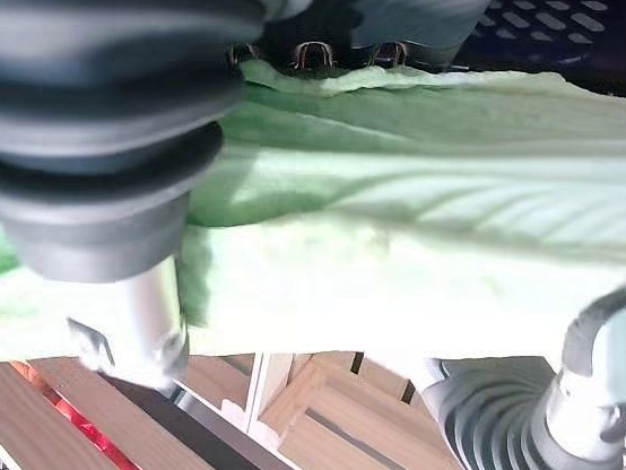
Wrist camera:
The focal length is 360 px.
3D dist pixel column 111, row 257 to pixel column 561, row 252 = 4.3 in
depth at pixel column 553, row 156 = 4.3 in
pixel column 243, row 344 to pixel column 205, row 83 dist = 2.3 in
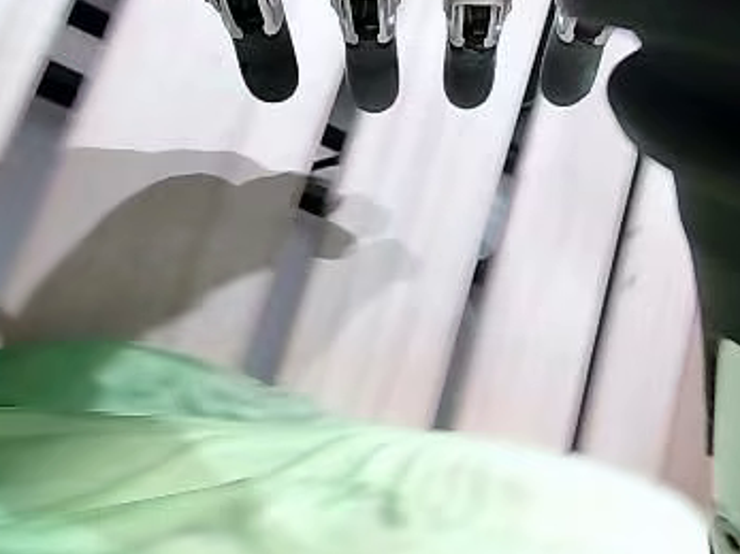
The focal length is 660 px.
3D dist pixel column 58, row 446 to pixel column 69, row 99 = 3.3 in
depth at pixel column 630, row 203 = 10.9 in
pixel column 576, row 28 to pixel column 717, row 533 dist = 3.9 in
